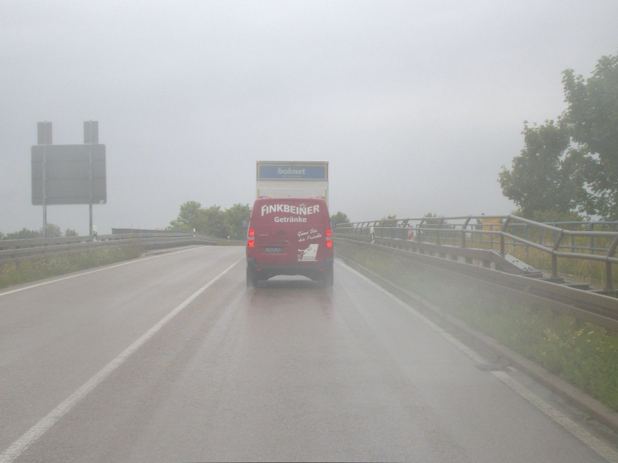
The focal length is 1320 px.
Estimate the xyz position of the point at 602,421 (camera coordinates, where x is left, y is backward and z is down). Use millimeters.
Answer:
(-2130, -9660, 1372)

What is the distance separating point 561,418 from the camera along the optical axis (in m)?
10.0

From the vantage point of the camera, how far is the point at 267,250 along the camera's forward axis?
26958 millimetres

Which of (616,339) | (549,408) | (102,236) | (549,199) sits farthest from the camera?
(549,199)

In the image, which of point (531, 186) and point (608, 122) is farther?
point (531, 186)

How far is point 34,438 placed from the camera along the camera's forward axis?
29.0 feet

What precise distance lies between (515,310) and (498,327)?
1394 millimetres

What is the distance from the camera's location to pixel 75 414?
9.76 meters

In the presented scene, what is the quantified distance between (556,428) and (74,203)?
1780 inches

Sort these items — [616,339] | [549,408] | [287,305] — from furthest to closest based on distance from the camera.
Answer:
[287,305], [616,339], [549,408]

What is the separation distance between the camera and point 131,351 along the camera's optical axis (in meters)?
14.4

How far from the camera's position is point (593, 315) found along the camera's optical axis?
1304 cm

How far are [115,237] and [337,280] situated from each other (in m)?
23.4

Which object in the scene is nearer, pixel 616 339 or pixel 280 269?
pixel 616 339

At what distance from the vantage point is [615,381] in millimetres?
10597

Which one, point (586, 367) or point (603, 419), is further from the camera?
point (586, 367)

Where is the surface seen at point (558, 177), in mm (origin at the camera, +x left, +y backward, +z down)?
(-11111, -59180, -2386)

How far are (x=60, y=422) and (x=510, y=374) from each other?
4876mm

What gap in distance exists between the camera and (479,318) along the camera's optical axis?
1684 centimetres

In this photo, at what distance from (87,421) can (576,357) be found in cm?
476

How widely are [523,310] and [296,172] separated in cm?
2879

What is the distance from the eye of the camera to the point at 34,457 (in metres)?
8.09

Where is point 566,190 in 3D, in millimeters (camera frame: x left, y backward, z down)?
(-11594, -59790, -1828)
